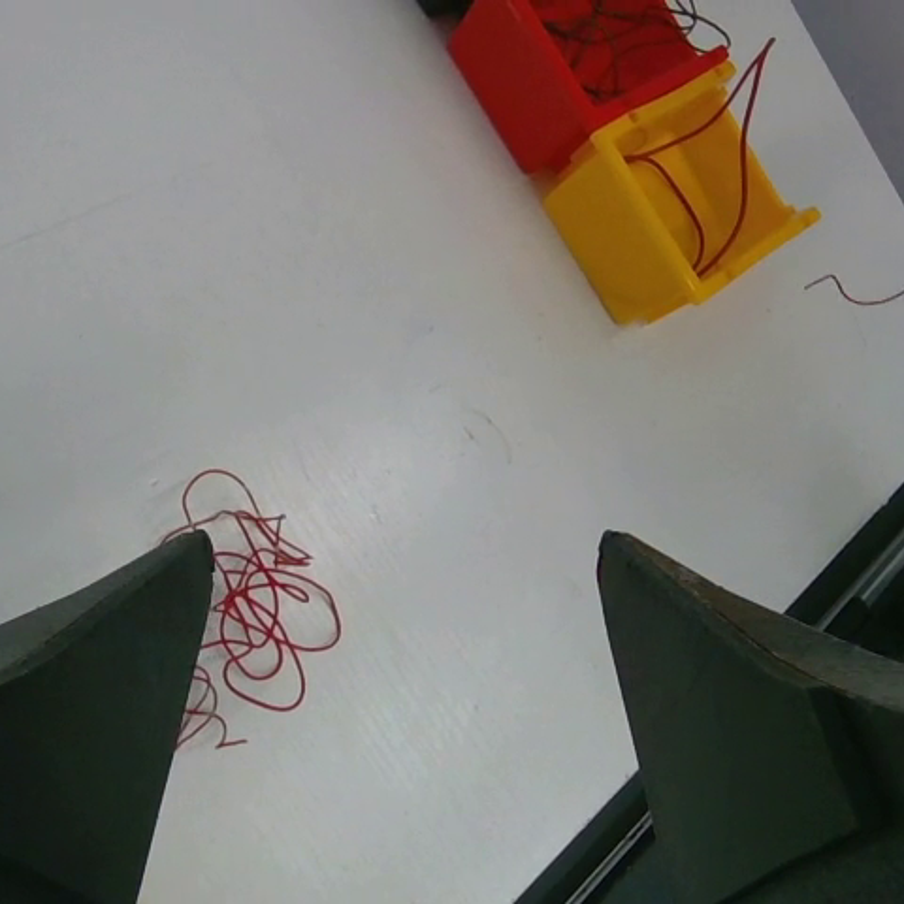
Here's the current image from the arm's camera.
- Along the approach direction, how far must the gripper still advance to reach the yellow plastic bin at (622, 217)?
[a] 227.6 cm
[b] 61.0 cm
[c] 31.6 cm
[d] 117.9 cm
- [c] 31.6 cm
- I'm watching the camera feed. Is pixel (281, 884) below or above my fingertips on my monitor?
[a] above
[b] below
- [b] below
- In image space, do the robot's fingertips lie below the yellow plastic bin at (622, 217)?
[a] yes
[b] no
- [a] yes
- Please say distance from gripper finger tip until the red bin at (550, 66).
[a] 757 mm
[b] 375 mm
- [b] 375 mm
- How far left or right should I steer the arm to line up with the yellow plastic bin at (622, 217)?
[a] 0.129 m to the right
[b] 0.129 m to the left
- [a] 0.129 m to the right
